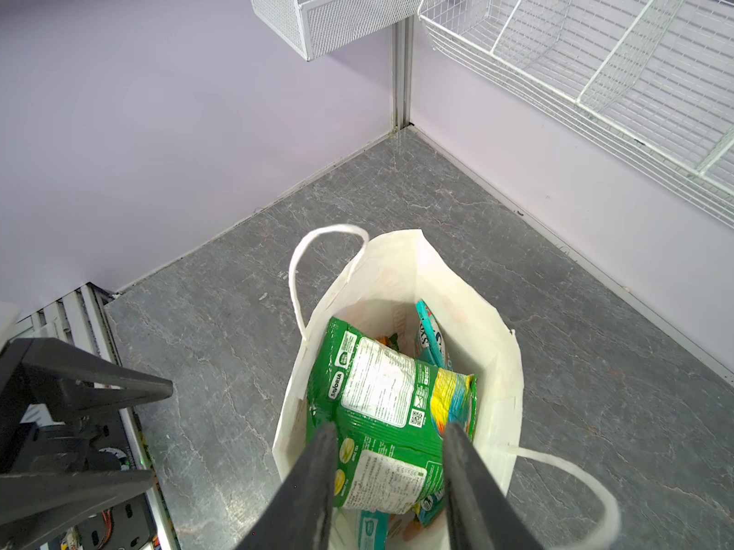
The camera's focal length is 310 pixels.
### Tell me the distance from the camera to the spot at 460,490. [cm] Digits only.
6.9

### Check which of the spot at 682,459 and the spot at 121,311 is farther from the camera.
spot at 121,311

### Say the depth of the spot at 49,266. [cm] Digits only.
54.8

### Judging by depth only, is the spot at 390,114 nearer to the viewer than the spot at 131,32? Return a boolean.
false

### The spot at 269,184: more than 100 centimeters from the lens or not? Return a boolean.
false

### The spot at 121,311 and the spot at 269,184: distance (cm)? Digits only.
34.6

